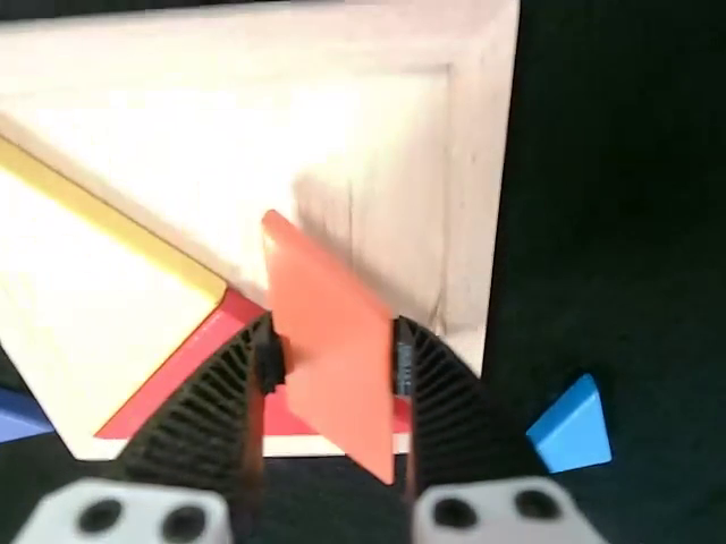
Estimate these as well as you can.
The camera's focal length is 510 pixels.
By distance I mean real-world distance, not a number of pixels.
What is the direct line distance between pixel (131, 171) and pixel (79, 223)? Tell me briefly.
It comes to 1.9 cm.
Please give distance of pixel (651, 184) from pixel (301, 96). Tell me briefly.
It's about 8.0 cm.
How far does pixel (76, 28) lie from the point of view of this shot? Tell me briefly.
It's roughly 9.6 cm from the lens.
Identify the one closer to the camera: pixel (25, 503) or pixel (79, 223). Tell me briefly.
Pixel (79, 223) is nearer.
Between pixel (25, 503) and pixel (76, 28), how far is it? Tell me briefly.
Just about 18.0 cm.
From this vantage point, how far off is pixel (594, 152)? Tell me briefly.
11.2 cm from the camera.
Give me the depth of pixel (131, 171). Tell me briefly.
Roughly 11.3 cm from the viewpoint.
